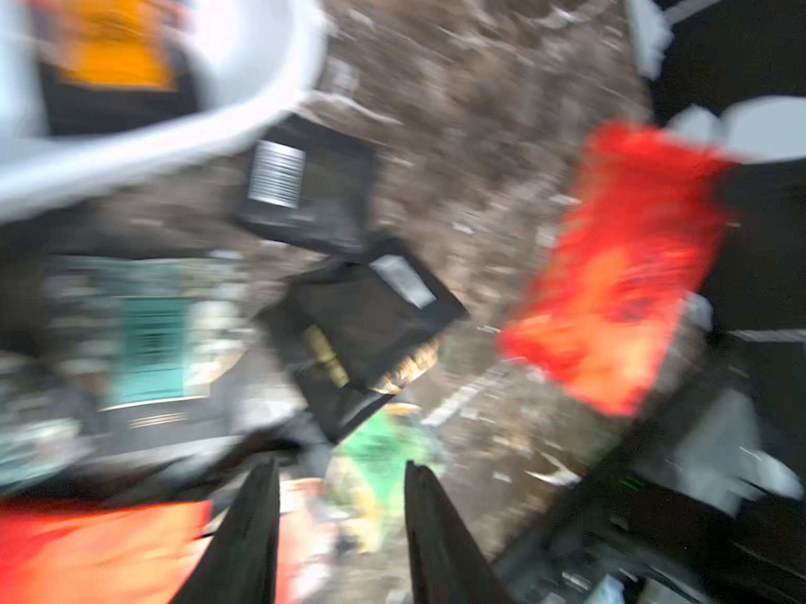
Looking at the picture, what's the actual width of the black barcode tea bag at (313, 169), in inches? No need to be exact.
3 in
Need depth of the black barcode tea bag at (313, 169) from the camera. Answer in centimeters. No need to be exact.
22 cm
